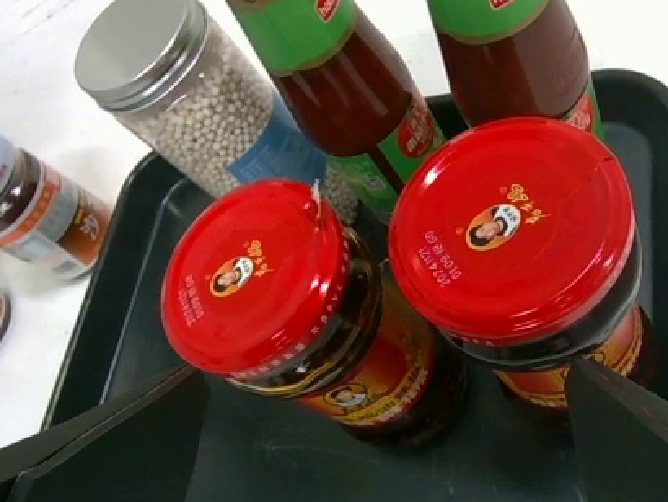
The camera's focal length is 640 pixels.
How far into the scene is the spot at pixel 38,198, counting from the camera?
A) 16.2 inches B) 10.2 inches
Answer:
A
How far off is the spot at pixel 191,168 from whoever took this picture?
A) 11.8 inches B) 25.3 inches C) 116.4 inches D) 54.3 inches
Answer:
A
Is the spot at pixel 588,237 farther from the camera than the spot at pixel 222,427?
A) Yes B) No
Answer:
B
So how far away from us is the spot at pixel 248,271 in this picture?
A) 0.8 inches B) 3.7 inches C) 7.8 inches D) 1.8 inches
Answer:
C
Please report the distance between the lens and the spot at pixel 496,237.
A) 6.4 inches B) 1.3 inches C) 2.3 inches D) 3.8 inches
Answer:
A
Q: distance between the spot at pixel 533,286 and the spot at pixel 588,237?
A) 1.5 inches B) 0.7 inches
Answer:
B
What distance separates the spot at pixel 533,286 from the camera?
A) 4.1 inches B) 6.0 inches
Answer:
B
